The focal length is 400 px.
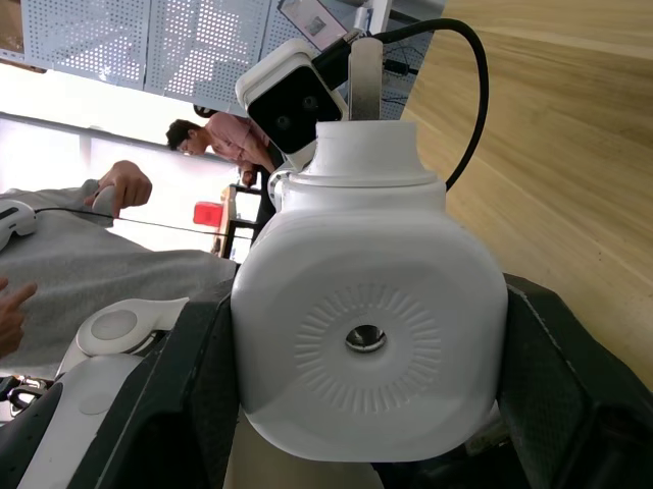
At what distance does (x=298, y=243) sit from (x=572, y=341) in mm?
49

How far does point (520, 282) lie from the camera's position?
0.279ft

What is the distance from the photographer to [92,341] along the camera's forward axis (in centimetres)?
32.0

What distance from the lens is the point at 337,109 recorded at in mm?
214

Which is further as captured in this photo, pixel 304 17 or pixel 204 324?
pixel 304 17

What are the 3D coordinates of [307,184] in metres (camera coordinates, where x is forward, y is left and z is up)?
(0.080, 0.004, 0.012)

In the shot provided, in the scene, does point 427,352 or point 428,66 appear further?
point 428,66

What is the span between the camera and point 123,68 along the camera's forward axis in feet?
4.65

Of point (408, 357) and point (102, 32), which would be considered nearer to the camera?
point (408, 357)

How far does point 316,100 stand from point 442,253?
0.16 meters

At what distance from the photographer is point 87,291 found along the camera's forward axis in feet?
2.45

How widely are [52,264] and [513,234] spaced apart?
80.4 cm

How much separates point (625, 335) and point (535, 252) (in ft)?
0.35

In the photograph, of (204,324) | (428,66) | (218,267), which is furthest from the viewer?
(218,267)

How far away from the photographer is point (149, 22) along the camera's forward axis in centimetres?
135.0

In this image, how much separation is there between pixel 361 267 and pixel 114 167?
97.0 centimetres

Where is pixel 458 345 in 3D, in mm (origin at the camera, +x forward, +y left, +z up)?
(80, -26, -20)

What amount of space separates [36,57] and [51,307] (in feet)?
3.64

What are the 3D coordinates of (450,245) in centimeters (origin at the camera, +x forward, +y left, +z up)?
(7.5, -2.3, 0.0)

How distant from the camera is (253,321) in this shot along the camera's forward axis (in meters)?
0.08

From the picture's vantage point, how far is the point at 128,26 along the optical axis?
1345 millimetres

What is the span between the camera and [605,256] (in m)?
0.32

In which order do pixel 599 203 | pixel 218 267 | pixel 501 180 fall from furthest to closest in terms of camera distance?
1. pixel 218 267
2. pixel 501 180
3. pixel 599 203
